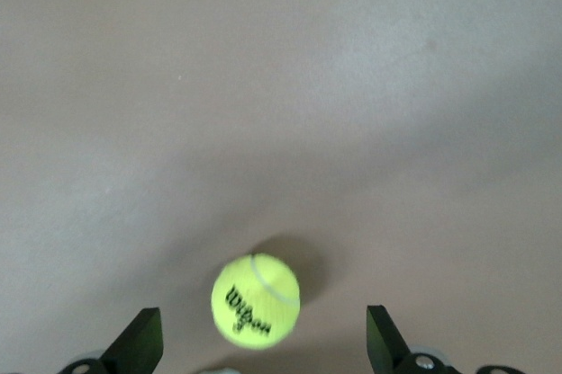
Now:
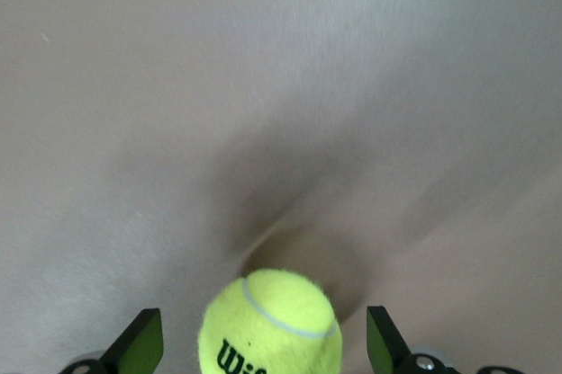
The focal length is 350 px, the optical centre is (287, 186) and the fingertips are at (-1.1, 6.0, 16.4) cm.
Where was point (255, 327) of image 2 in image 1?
[253, 283]
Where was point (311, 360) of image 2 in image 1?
[278, 311]
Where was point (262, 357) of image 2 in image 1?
[253, 299]
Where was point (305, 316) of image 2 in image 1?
[282, 286]
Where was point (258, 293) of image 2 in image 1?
[259, 265]
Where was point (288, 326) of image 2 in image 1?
[271, 288]
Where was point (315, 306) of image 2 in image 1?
[289, 282]
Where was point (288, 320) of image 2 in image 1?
[272, 285]
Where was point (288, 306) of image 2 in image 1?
[274, 277]
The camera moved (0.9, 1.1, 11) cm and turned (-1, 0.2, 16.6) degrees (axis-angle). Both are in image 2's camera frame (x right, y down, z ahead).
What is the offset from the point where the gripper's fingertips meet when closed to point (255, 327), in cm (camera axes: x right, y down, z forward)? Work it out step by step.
In image 1: (253, 283)
Lens distortion: small
With the camera's turn undone = (253, 283) rotated by (1, -0.2, -16.6) degrees = (280, 282)
Parallax in y = 282 - 327 = -45 px
Pixels from centre = 282 - 186 = 96 px
Depth = (focal length * move down - pixels from centre * move ahead) / parallax = (350 * 1.1 - 96 * 11) / (-45) = (385 - 1056) / (-45) = -671 / (-45) = 14.9 cm
Right of the camera = (x - centre x) * depth / focal length = (255 - 287) * 14.9 / 350 = -1.4 cm
Down from the camera = (y - centre y) * depth / focal length = (327 - 186) * 14.9 / 350 = 6.0 cm
From the fingertips = (right, down, depth) - fingertips = (-1.4, 6.0, 14.9) - (-1.1, 6.0, 16.4) = (-0.3, 0.0, -1.5) cm
Is that point where the fingertips would close? yes
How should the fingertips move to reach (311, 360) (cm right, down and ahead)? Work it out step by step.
In image 1: (278, 311)
Lens distortion: small
With the camera's turn undone = (278, 311) rotated by (1, -0.2, -16.6) degrees = (312, 302)
Parallax in y = 302 - 360 = -58 px
Pixels from centre = 302 - 186 = 116 px
Depth = (focal length * move down - pixels from centre * move ahead) / parallax = (350 * 1.1 - 116 * 11) / (-58) = (385 - 1276) / (-58) = -891 / (-58) = 15.4 cm
Right of the camera: about 1.0 cm
Down from the camera: about 7.8 cm
From the fingertips = (right, down, depth) - fingertips = (1.0, 7.8, 15.4) - (-1.1, 6.0, 16.4) = (2.1, 1.8, -1.0) cm
Is that point where the fingertips would close? maybe
